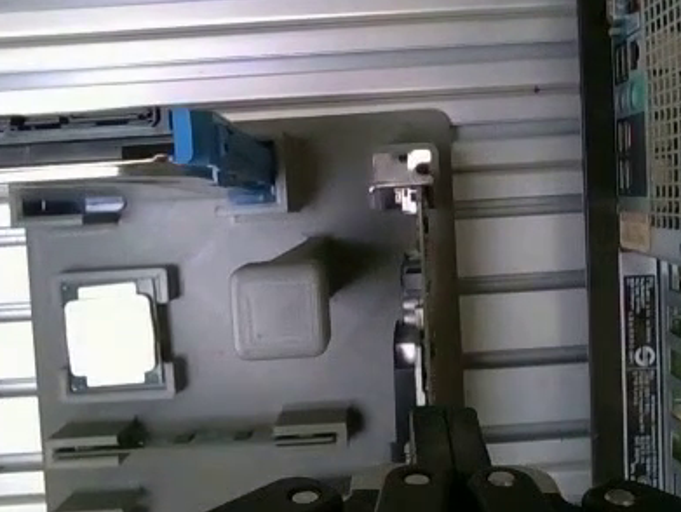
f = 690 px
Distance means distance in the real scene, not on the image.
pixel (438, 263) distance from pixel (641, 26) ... 0.15 metres
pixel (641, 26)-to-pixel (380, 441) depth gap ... 0.08 metres
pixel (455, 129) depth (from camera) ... 0.35 metres
